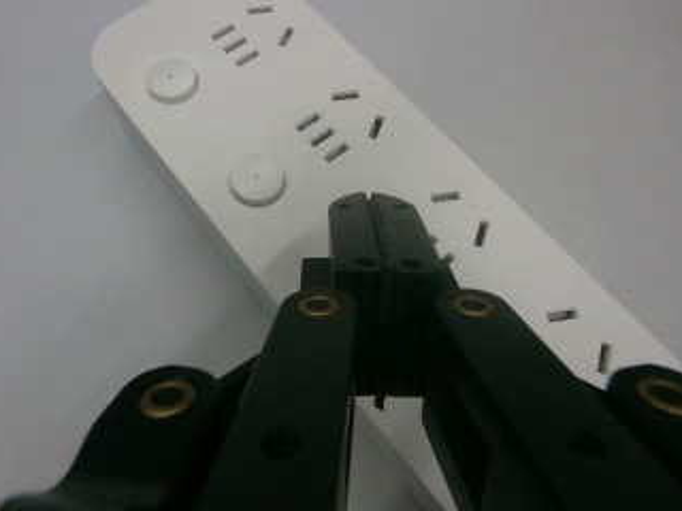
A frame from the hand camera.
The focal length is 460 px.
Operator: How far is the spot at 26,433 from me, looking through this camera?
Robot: Approximately 129 millimetres
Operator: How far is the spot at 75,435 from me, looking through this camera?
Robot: Approximately 129 millimetres
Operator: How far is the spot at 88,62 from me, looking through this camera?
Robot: Approximately 173 millimetres
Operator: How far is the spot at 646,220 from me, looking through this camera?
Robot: Approximately 160 millimetres
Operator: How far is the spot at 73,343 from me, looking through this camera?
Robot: Approximately 138 millimetres
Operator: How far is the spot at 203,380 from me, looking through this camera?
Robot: Approximately 64 millimetres
